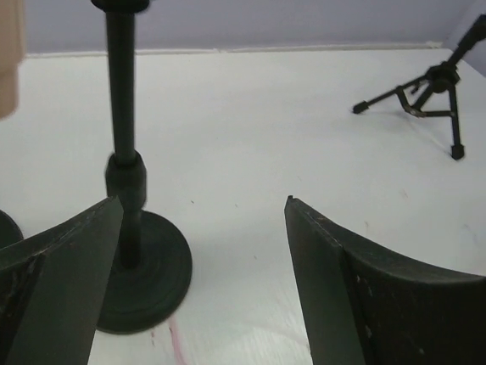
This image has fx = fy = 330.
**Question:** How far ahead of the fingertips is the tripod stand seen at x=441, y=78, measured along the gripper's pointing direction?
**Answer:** Looking down the gripper's axis, the fingertips are behind the tripod stand seen at x=441, y=78 by 293 mm.

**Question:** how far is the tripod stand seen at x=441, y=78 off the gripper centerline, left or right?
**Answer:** The left-right offset of the tripod stand seen at x=441, y=78 with respect to the end effector is 310 mm right.

